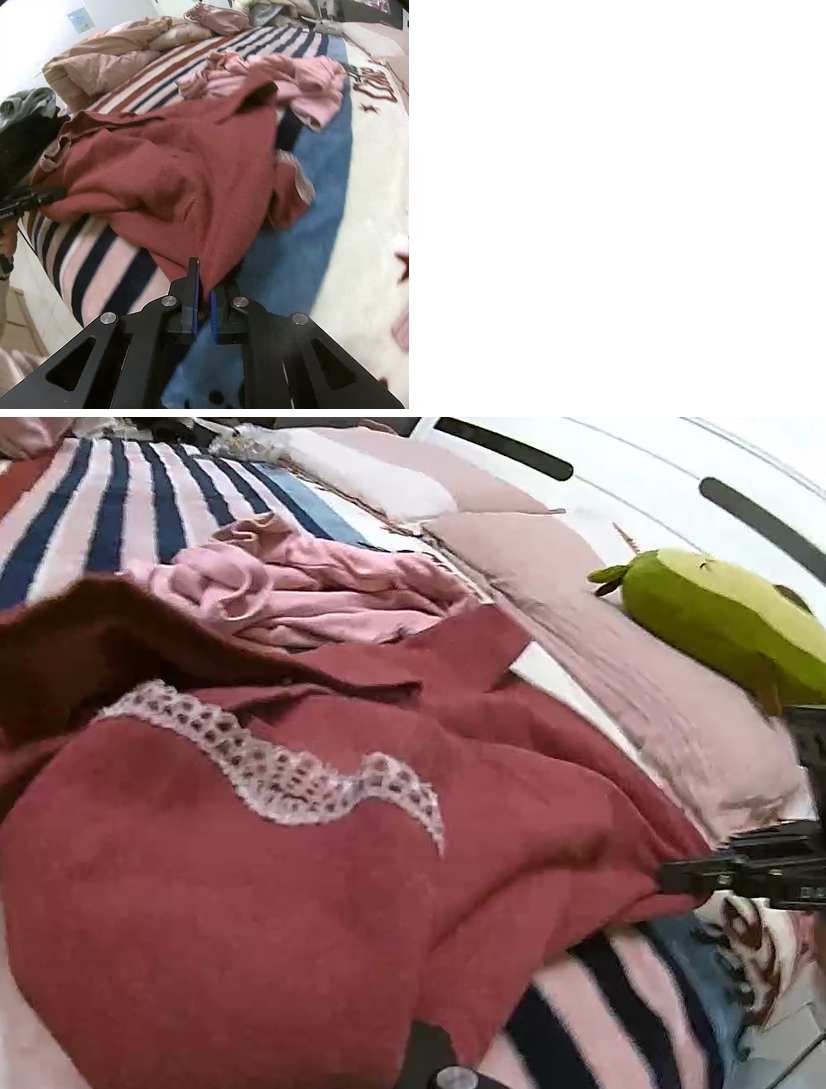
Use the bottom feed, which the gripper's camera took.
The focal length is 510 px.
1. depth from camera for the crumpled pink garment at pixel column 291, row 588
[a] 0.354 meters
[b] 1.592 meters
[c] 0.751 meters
[a]
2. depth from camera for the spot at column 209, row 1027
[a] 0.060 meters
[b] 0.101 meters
[a]
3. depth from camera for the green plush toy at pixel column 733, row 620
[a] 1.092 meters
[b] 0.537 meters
[b]
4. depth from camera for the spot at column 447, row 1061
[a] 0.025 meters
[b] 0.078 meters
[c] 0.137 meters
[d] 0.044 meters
[b]
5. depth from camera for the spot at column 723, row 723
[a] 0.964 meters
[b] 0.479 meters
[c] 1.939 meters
[b]
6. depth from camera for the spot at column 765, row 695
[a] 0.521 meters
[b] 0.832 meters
[a]
